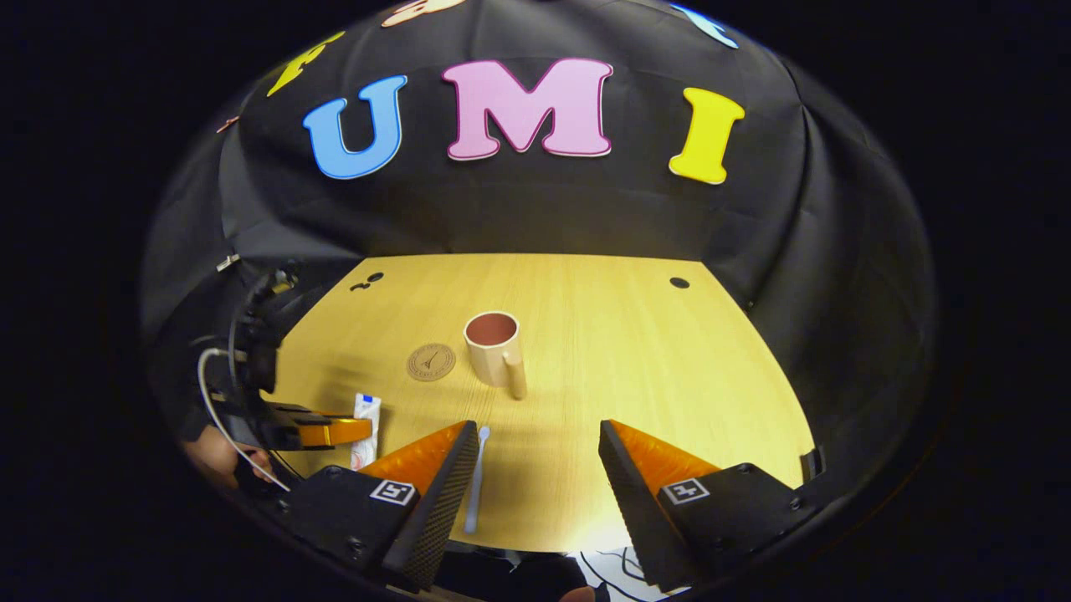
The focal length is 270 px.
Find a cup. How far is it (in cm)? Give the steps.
Pixel: (492, 329)
Edges: (470, 359), (521, 353)
Size in the image = √((521 - 470)² + (359 - 353)²) = 51 px
Real size ≈ 6.6 cm
Distance from the camera = focal length × real size / size in the image = 270 × 6.6 / 51 = 34.9 cm
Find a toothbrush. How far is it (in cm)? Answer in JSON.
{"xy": [485, 429], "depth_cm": 30.3}
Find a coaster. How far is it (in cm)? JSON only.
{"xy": [429, 364], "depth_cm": 39.7}
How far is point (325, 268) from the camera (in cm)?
70.5
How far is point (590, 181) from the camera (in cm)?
54.4
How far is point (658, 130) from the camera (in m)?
0.420
